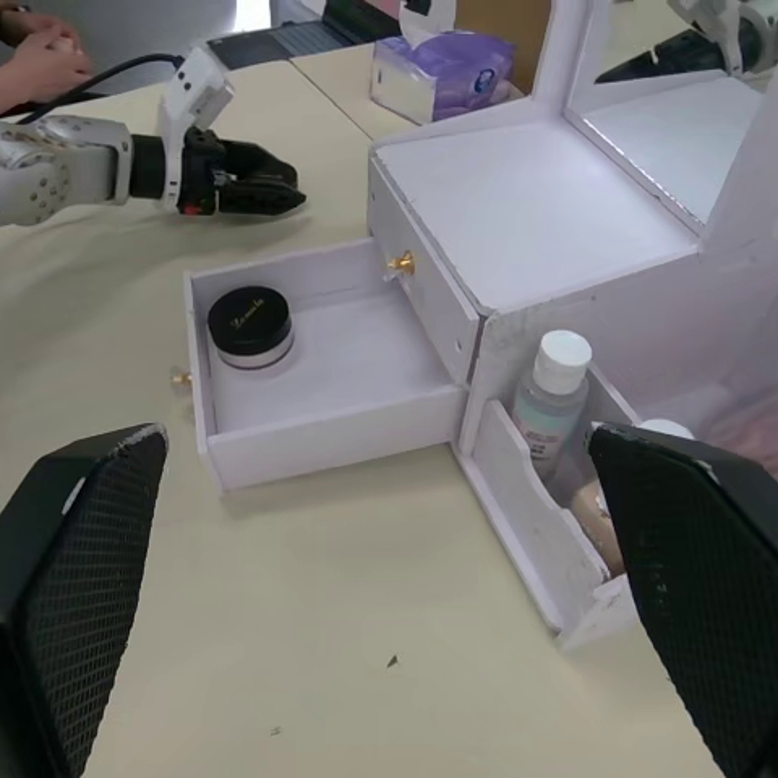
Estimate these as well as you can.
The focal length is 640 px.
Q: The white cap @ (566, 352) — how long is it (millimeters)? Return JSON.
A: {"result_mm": 29}
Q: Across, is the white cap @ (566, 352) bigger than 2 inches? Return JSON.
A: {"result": false}
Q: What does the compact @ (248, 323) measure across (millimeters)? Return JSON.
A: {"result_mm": 50}
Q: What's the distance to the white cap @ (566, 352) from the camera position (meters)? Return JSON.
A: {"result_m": 0.274}
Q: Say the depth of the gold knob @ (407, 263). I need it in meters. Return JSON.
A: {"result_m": 0.346}
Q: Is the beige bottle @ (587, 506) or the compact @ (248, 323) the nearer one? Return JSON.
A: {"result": "beige bottle"}
